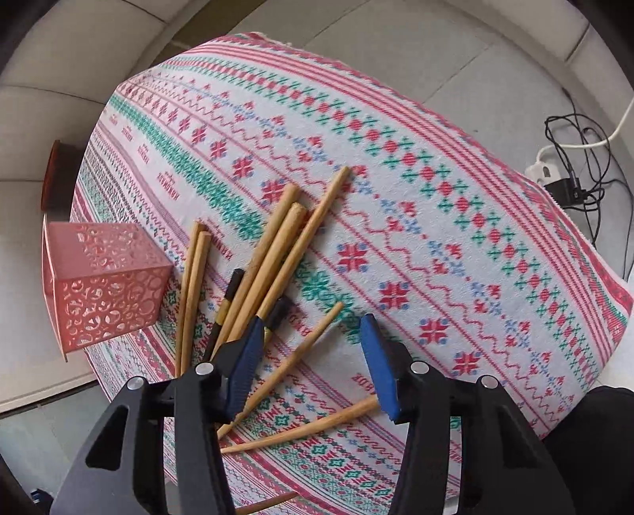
Distance of the pink basket @ (x=103, y=281) from the lens in cm? No need to be exact. Write numbers in words.
Eleven centimetres.
What distance is the spot at pixel (x=334, y=380) from the camera at in cm? No need to be exact. Write numbers in words.
Thirteen centimetres.
How much distance lies between the pink basket @ (x=103, y=281) and the spot at pixel (x=206, y=190), point to point in cm? No need to be exact. Write numbers in words.
Nine centimetres.
